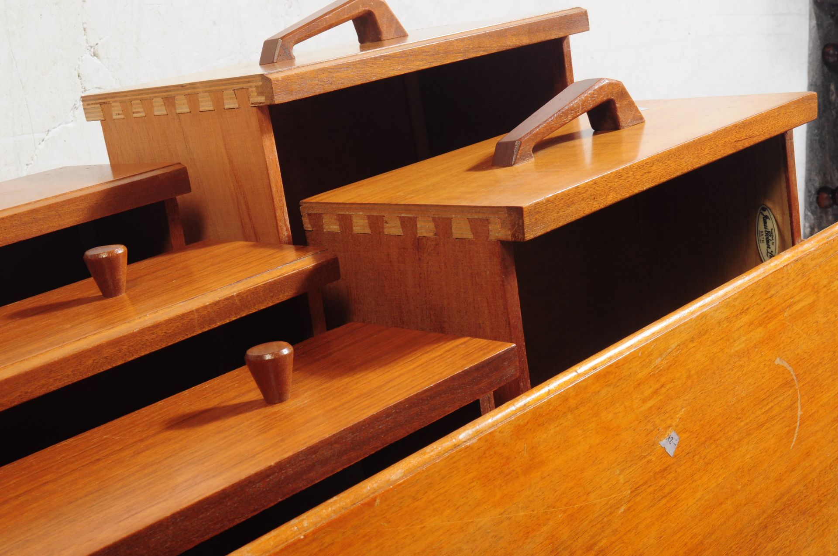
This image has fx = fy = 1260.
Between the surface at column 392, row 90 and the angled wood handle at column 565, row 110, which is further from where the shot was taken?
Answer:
the surface at column 392, row 90
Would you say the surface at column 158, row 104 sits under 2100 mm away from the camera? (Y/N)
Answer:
Y
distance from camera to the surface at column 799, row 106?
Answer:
891 mm
